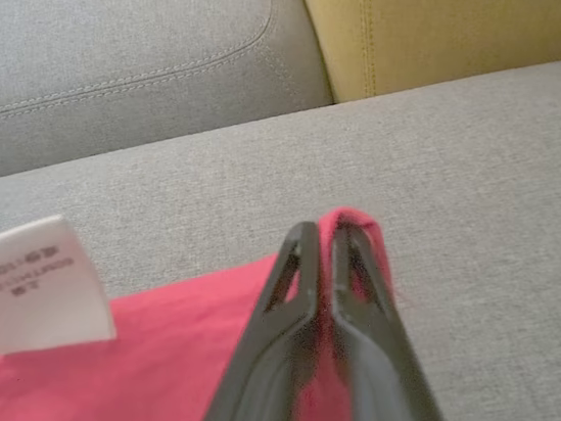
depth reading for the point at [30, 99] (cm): 42.4
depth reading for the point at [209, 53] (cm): 42.4
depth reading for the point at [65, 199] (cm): 28.6
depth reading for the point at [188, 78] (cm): 42.2
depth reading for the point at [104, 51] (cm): 42.8
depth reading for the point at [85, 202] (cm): 27.9
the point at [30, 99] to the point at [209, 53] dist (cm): 15.1
